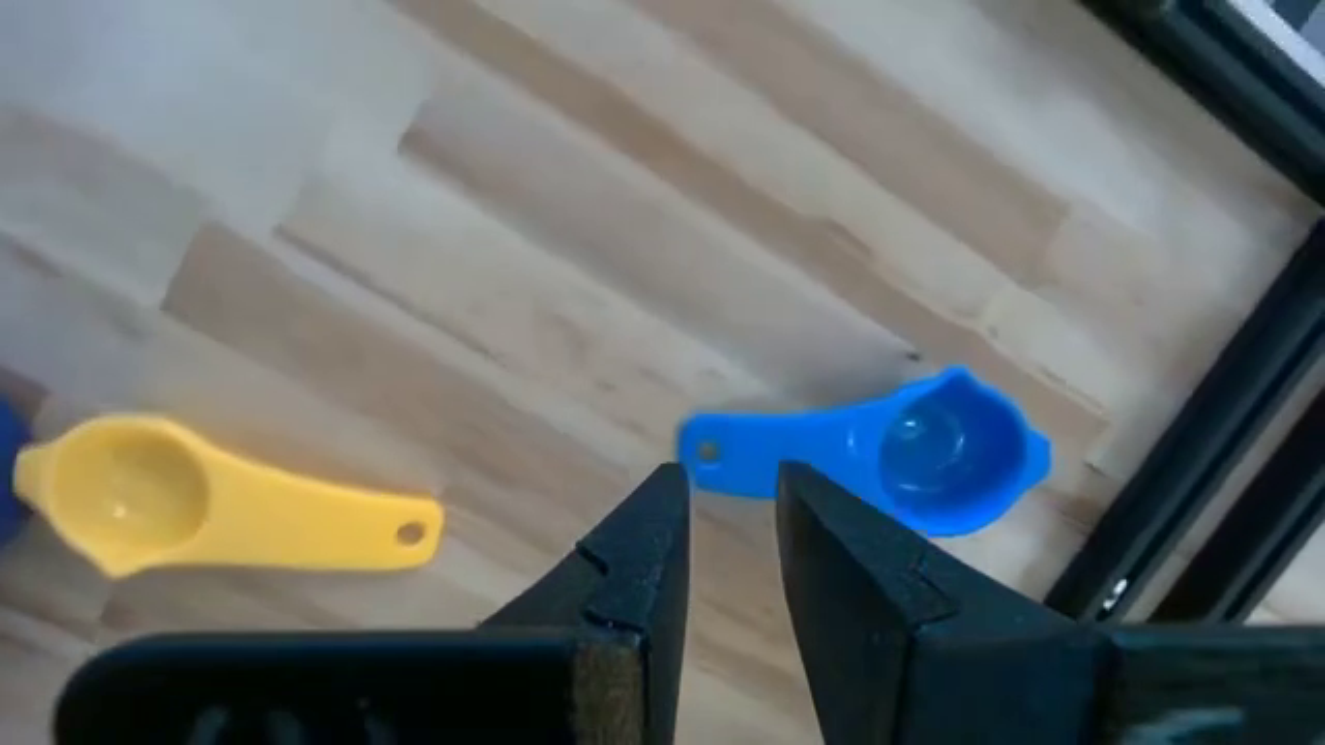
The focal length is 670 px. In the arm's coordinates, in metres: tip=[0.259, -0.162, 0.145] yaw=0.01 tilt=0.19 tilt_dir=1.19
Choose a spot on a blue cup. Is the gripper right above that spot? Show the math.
Blue cup: pixel (936, 452)
Going straight down, the gripper lands at: (673, 348)
Gap right in the picture ≈ 0.105 m
Gap up in the picture ≈ -0.040 m
Picture right, in the arm's axes = (cos(yaw), sin(yaw)) = (cos(0.01), sin(0.01)) = (1.000, 0.010)
Picture up, in the arm's axes = (-sin(yaw), cos(yaw)) = (-0.010, 1.000)
Move = gap right · picture right + gap up · picture up = 0.105 · (1.000, 0.010) + (-0.040) · (-0.010, 1.000) = (0.105, -0.039) m
Target = tip + move = (0.259, -0.162) + (0.105, -0.039) = (0.364, -0.201) m
Length of the move = √(0.105² + (-0.039)²) = 0.112 m
Lined up (within 0.02 m)? 0.112 ≥ 0.02, so no
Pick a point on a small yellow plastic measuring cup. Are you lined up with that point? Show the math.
Small yellow plastic measuring cup: pixel (154, 499)
Going straight down, the gripper lands at: (673, 348)
Gap right in the picture ≈ -0.190 m
Gap up in the picture ≈ -0.052 m
Picture right, in the arm's axes = (cos(yaw), sin(yaw)) = (cos(0.01), sin(0.01)) = (1.000, 0.010)
Picture up, in the arm's axes = (-sin(yaw), cos(yaw)) = (-0.010, 1.000)
Move = gap right · picture right + gap up · picture up = -0.190 · (1.000, 0.010) + (-0.052) · (-0.010, 1.000) = (-0.189, -0.054) m
Target = tip + move = (0.259, -0.162) + (-0.189, -0.054) = (0.070, -0.216) m
Length of the move = √((-0.189)² + (-0.054)²) = 0.197 m
Lined up (within 0.02 m)? 0.197 ≥ 0.02, so no
